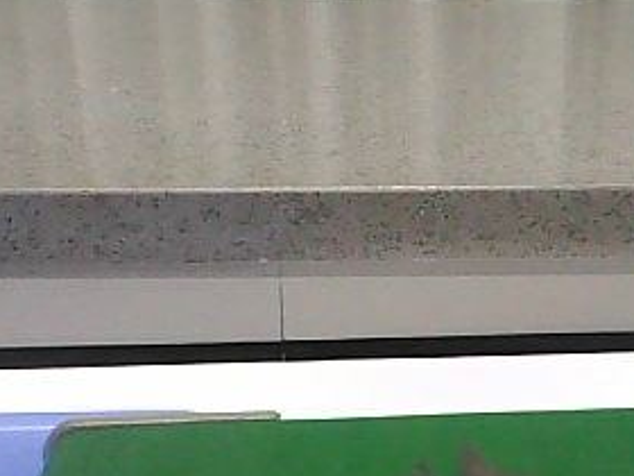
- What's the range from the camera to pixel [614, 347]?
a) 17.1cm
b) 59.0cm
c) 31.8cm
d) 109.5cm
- b)
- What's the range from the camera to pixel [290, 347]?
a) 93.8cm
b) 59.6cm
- b)
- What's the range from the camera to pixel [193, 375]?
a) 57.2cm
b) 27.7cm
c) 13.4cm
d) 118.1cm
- a)
